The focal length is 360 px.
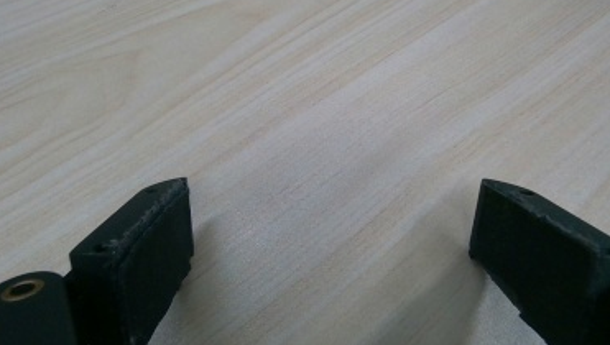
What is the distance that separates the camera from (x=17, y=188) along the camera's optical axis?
4.67 inches

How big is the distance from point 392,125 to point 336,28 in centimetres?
5.3

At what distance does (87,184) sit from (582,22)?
0.690ft

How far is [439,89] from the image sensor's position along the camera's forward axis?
0.456 ft

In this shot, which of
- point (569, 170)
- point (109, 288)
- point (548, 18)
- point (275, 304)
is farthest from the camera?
point (548, 18)

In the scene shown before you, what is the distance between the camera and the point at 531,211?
0.071m

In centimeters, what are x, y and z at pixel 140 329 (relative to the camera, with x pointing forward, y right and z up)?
(6.7, -3.1, -3.0)

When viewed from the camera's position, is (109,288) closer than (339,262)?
Yes

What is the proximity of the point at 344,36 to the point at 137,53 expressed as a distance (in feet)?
0.283

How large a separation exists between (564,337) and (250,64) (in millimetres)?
128

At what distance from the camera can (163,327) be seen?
100 mm

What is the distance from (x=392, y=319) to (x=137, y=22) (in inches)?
6.09

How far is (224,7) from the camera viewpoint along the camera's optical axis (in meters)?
0.159

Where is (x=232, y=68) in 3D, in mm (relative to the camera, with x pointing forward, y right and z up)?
(143, -29, 42)

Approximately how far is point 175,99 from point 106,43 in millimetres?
45

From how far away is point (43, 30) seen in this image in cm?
15.1

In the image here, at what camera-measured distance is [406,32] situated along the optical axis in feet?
0.501

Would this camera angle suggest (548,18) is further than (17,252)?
Yes

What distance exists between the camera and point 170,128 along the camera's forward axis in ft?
0.425

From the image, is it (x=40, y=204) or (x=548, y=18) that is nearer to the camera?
(x=40, y=204)

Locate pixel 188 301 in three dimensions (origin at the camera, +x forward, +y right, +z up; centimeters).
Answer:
(10.4, -3.4, -3.8)

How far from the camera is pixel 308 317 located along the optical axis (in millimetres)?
102

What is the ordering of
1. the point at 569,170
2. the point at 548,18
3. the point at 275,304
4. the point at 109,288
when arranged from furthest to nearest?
1. the point at 548,18
2. the point at 569,170
3. the point at 275,304
4. the point at 109,288
